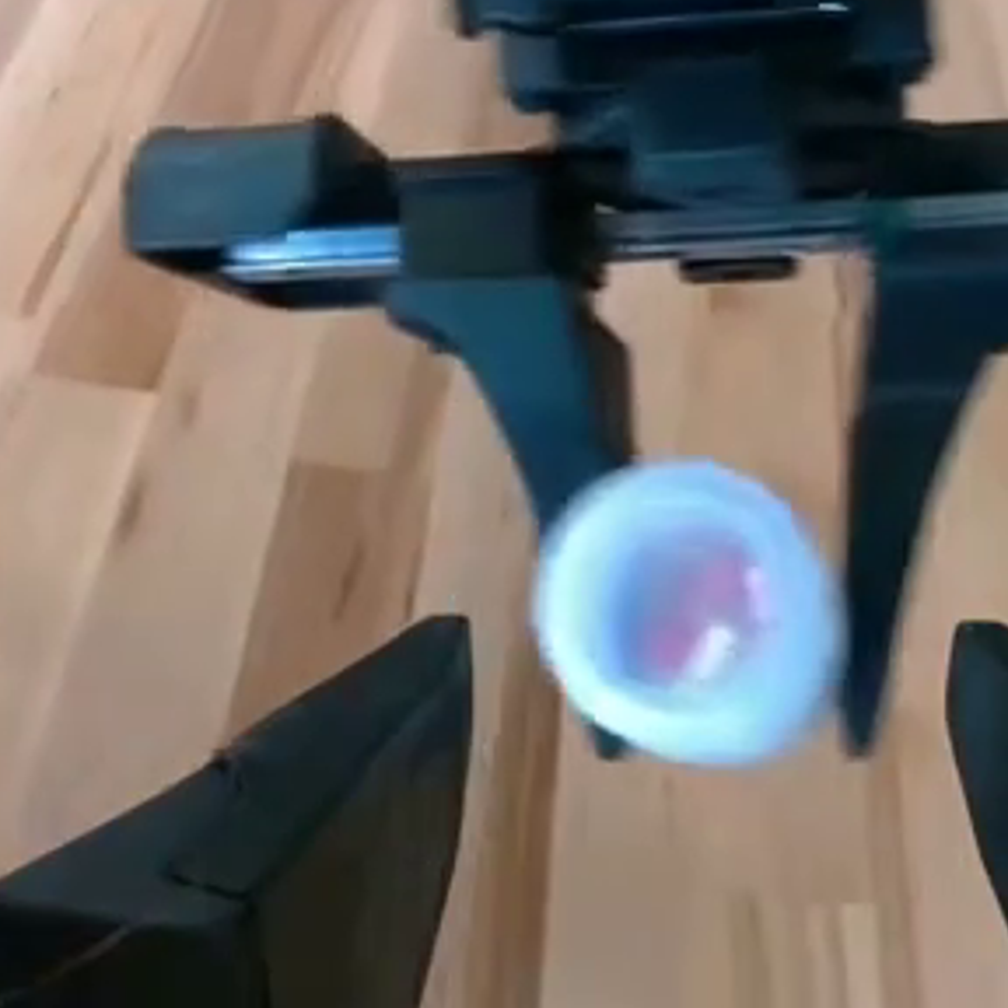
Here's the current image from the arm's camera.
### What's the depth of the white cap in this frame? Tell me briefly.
Depth: 133 millimetres.

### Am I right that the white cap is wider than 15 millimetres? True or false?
true

